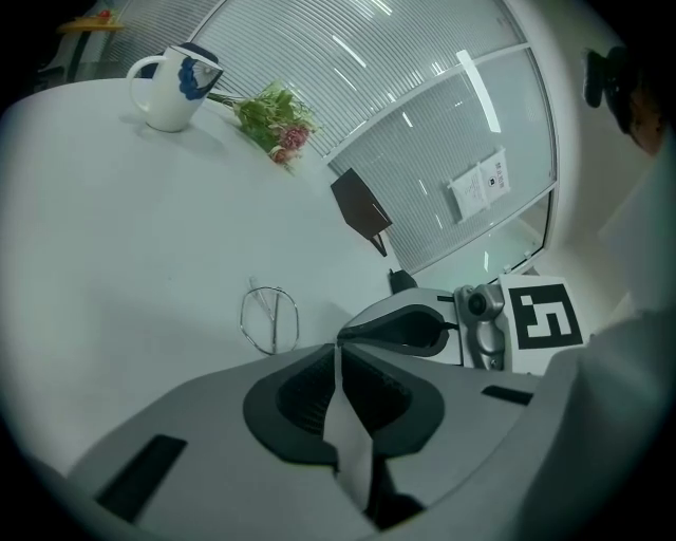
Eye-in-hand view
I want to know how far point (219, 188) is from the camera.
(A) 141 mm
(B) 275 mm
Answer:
A
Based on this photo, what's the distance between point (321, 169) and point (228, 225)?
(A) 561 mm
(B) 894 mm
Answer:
A
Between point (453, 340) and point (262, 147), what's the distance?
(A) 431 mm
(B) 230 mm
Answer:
A
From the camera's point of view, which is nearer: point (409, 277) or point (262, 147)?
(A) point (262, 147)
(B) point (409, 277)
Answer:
A
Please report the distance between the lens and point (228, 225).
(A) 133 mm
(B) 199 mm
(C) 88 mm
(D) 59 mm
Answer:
A
